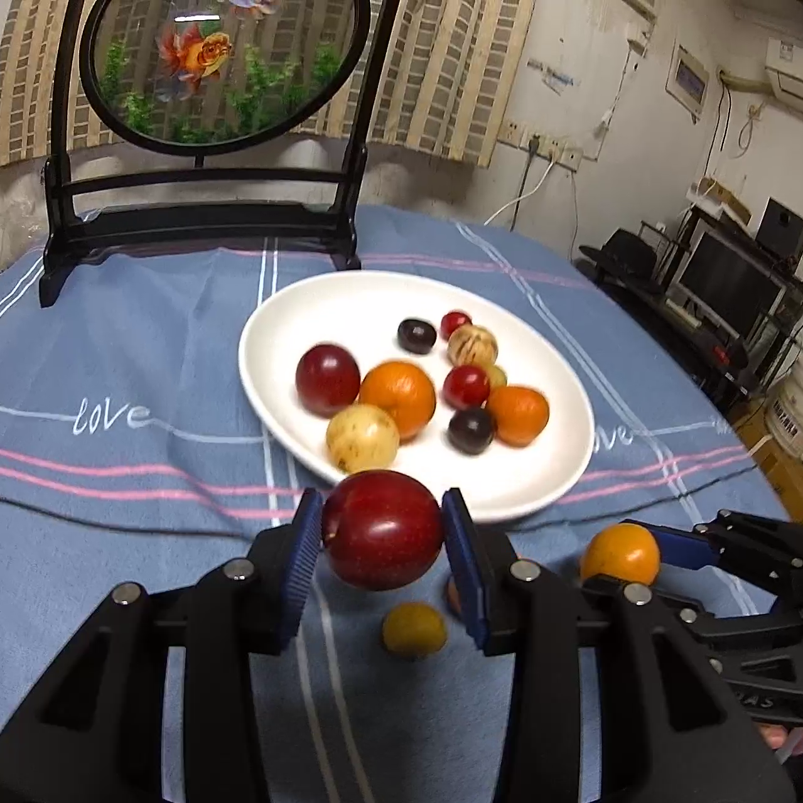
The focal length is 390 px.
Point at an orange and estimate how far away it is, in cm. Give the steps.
Pixel: (396, 387)
Endpoints: (373, 368), (428, 420)
Size in the image = sqrt((428 - 373)^2 + (420 - 368)^2) = 76 px
Actual size: about 4.3 cm
Depth = focal length * actual size / size in the image = 390 * 4.3 / 76 = 22.1 cm
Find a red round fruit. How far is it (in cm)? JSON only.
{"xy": [382, 528], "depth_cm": 10.3}
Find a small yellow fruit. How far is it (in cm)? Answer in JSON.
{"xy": [413, 630], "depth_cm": 14.0}
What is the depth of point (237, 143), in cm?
31.2
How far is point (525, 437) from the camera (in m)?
0.24
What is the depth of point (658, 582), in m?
0.16
